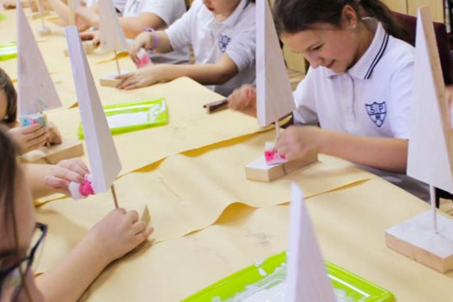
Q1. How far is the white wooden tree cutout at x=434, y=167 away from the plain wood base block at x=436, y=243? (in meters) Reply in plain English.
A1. It comes to 0.09 m.

